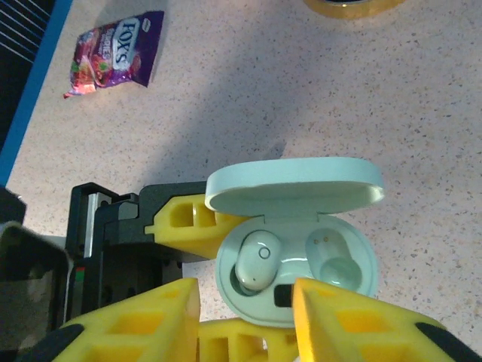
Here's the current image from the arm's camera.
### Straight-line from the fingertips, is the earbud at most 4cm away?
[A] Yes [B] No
A

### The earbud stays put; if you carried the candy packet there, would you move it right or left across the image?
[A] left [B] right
B

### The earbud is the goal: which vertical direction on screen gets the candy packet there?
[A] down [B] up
A

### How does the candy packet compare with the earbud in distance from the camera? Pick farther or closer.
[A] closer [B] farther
B

